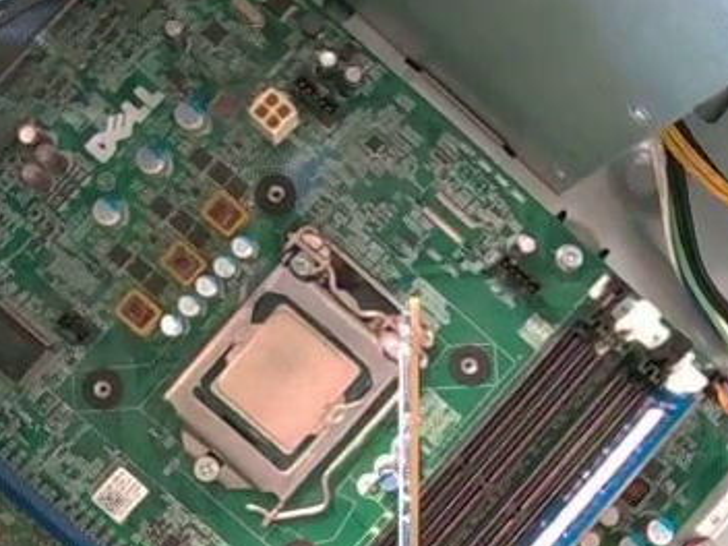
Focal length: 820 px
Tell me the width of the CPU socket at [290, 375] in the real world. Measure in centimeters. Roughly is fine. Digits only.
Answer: 5
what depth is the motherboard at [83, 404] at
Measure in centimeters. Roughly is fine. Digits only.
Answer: 24
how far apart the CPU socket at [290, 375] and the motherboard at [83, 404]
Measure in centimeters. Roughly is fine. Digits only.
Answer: 6
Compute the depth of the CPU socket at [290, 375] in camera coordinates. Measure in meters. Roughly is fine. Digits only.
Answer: 0.23
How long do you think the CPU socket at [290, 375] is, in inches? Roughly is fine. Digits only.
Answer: 3
